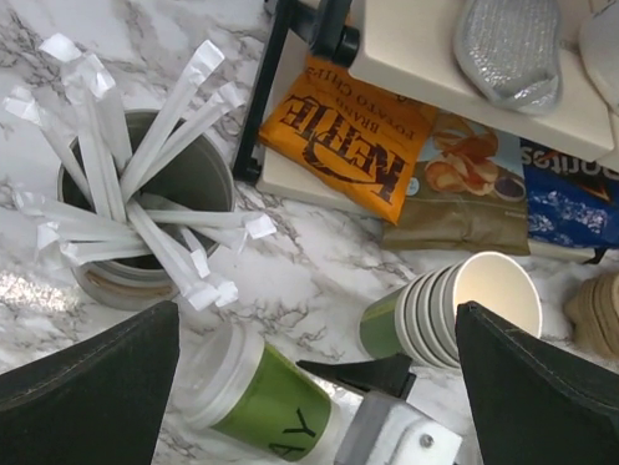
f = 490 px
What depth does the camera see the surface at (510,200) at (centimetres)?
55.1
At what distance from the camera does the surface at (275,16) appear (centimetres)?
43.1
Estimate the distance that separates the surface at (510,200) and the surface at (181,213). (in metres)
0.381
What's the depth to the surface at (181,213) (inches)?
13.7
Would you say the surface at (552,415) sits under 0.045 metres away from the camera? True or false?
False.
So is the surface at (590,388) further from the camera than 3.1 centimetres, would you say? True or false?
True.
